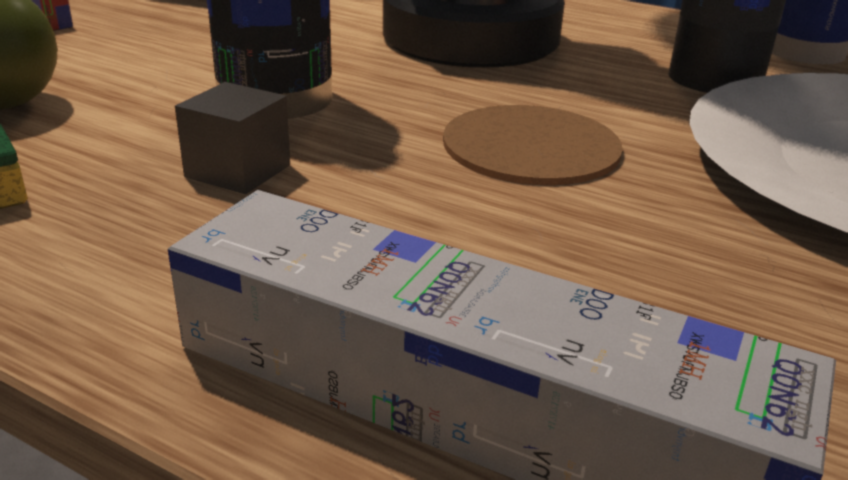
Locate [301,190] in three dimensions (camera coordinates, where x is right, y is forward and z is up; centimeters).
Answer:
(-5.7, 37.7, 2.3)

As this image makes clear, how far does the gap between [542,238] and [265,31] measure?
0.187 m

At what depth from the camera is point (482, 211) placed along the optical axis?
1.200 feet

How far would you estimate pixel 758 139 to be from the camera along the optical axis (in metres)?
0.425

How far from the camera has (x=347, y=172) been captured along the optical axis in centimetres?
39.5

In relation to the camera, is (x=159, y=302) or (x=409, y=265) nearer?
(x=409, y=265)

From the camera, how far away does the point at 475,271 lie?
0.249 m

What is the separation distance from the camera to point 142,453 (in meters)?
0.236

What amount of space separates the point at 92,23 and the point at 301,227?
40.9 centimetres

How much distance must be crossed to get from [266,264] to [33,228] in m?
0.148

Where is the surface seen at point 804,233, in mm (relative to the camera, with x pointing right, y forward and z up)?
(168, 358, 3)

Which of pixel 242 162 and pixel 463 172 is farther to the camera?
pixel 463 172

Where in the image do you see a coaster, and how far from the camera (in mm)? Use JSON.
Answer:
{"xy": [532, 145], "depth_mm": 420}

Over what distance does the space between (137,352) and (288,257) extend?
0.067m

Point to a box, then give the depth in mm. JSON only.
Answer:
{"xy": [494, 353], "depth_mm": 215}

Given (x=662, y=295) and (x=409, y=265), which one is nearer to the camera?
(x=409, y=265)

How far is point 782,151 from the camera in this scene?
1.391 ft

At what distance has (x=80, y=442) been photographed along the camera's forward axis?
252 millimetres

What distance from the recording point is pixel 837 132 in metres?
0.449
